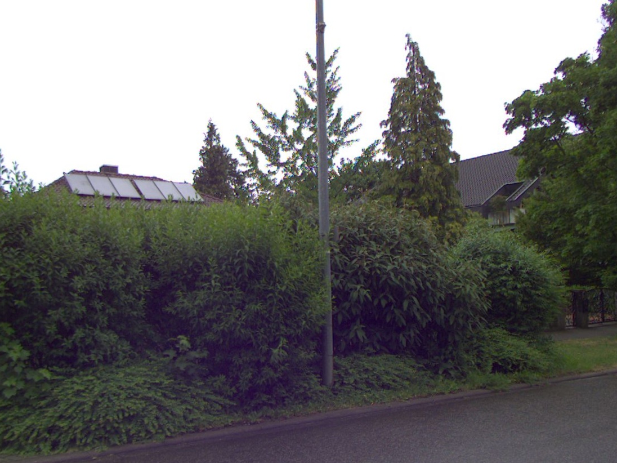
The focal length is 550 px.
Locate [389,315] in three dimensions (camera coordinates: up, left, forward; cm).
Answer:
(-135, -132, 942)

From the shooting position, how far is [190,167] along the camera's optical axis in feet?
161

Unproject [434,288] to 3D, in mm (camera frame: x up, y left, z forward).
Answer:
(-878, -1941, 9058)

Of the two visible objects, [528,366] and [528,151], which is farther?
[528,151]

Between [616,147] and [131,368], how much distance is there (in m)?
13.0

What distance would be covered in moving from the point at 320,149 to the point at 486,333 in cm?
476

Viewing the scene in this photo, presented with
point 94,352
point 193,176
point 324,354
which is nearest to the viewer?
point 94,352

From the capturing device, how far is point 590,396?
8291 millimetres

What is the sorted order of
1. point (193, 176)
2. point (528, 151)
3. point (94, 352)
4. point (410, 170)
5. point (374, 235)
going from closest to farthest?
point (94, 352) < point (374, 235) < point (528, 151) < point (410, 170) < point (193, 176)

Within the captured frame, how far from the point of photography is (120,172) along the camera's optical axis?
31.3 meters

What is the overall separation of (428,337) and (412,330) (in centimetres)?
117

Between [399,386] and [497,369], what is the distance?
2508mm

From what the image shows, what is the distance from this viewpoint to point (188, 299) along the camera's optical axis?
6672 millimetres

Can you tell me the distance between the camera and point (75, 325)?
588 cm

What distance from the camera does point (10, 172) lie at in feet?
21.6

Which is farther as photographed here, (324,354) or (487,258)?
(487,258)

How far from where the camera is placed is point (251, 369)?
6.76 m

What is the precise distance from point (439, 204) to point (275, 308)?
19.1 metres

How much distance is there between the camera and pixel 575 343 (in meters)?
14.7

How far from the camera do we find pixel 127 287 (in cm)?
664

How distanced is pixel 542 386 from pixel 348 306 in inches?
167

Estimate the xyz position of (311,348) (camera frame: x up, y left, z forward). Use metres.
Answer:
(-1.55, -0.02, 7.59)

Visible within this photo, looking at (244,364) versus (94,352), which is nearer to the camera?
(94,352)
